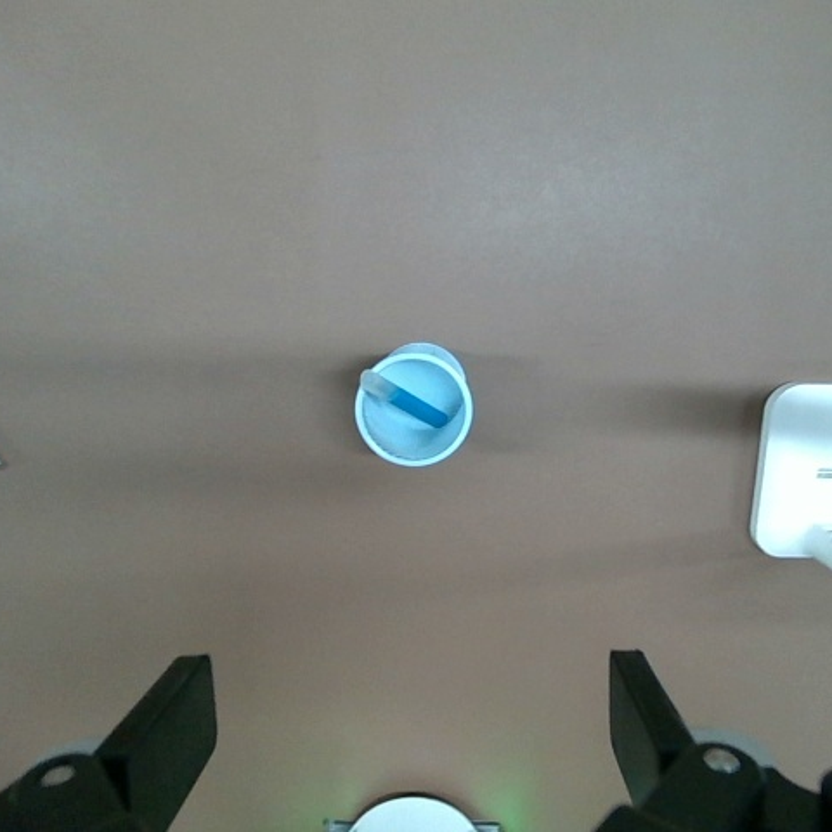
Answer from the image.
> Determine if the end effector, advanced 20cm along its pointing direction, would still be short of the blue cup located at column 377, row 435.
yes
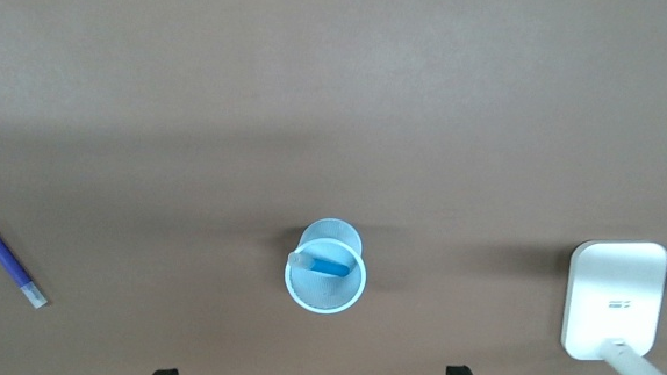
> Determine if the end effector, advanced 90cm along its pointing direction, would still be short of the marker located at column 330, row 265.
no
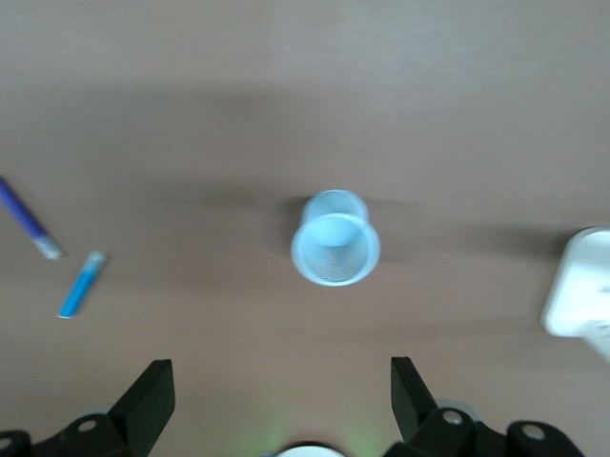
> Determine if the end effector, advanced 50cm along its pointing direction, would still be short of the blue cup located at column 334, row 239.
no
